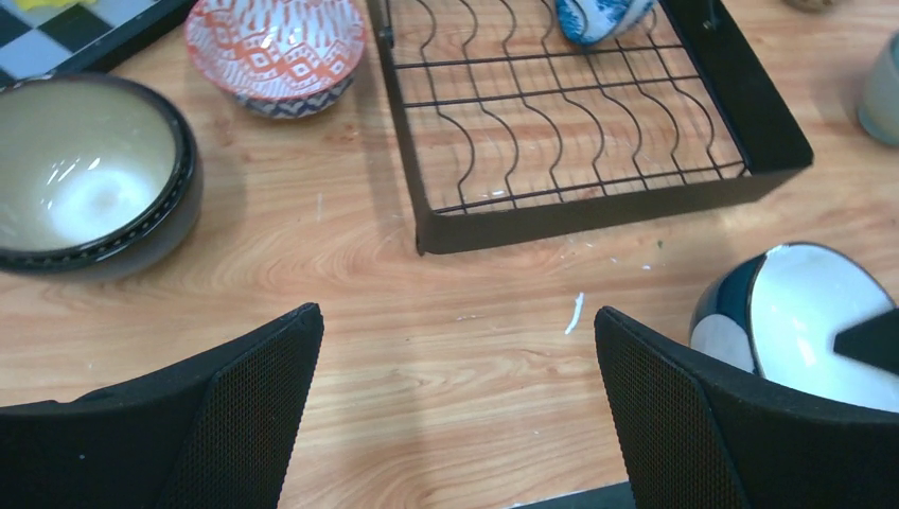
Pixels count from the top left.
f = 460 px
Operator: Please say distance from gripper finger tip until the dark bowl located at (x=101, y=172). A rough figure will do.
Robot: 27 cm
